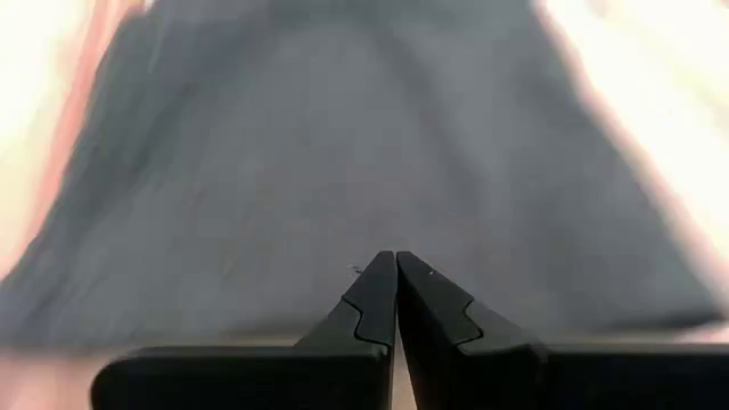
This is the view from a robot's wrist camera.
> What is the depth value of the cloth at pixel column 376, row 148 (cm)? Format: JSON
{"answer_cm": 17.3}
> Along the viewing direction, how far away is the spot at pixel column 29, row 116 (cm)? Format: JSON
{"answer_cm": 16.8}
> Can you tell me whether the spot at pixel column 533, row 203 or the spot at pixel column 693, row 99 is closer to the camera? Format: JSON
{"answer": "spot at pixel column 533, row 203"}
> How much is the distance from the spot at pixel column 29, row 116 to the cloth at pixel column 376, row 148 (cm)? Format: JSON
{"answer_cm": 16.0}
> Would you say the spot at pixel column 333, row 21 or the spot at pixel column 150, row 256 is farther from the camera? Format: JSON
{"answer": "spot at pixel column 333, row 21"}
